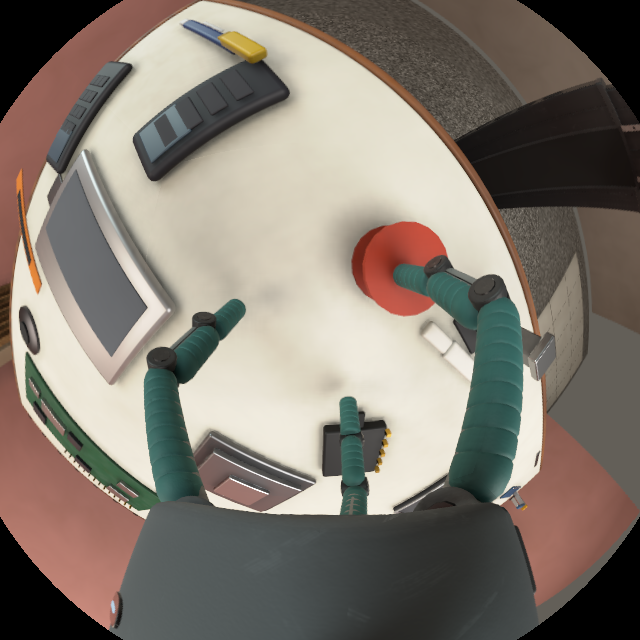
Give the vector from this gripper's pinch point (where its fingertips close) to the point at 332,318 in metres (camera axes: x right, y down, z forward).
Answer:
(0.003, -0.011, 0.023)

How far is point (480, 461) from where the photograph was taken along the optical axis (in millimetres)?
32

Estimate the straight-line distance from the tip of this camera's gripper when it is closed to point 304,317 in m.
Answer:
0.032

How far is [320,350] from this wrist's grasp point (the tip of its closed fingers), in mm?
37

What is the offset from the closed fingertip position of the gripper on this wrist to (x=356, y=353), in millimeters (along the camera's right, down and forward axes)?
(25, 21, 36)

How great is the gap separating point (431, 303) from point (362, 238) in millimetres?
72

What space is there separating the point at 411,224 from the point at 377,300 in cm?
5.7

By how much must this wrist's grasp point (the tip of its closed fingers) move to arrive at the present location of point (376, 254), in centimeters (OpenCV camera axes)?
(2.8, -5.1, -3.0)

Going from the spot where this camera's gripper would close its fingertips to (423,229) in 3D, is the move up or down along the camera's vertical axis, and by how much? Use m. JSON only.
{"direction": "up", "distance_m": 0.071}

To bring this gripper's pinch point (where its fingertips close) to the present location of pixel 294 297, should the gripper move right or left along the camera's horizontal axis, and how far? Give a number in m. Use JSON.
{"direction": "left", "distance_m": 0.028}

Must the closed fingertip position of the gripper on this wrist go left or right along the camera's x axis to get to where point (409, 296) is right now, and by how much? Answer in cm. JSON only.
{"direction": "right", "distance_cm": 5.4}

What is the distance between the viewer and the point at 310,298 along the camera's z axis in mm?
183

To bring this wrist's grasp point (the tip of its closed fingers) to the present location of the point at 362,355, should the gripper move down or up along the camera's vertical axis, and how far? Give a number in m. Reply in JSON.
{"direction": "down", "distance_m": 0.023}

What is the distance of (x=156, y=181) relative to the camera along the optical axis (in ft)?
0.448

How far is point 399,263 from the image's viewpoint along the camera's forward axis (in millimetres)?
140

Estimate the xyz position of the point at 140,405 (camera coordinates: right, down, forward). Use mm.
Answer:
(-223, 106, 205)

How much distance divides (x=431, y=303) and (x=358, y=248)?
6.9 cm

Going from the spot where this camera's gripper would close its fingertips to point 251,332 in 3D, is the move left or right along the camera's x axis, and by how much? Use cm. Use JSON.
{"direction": "left", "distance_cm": 6.6}

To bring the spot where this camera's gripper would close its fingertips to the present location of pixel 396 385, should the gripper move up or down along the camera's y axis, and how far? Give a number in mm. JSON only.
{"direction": "down", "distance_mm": 58}

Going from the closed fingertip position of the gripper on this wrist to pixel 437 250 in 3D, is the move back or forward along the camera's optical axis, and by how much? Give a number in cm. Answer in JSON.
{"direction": "back", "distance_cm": 2.8}
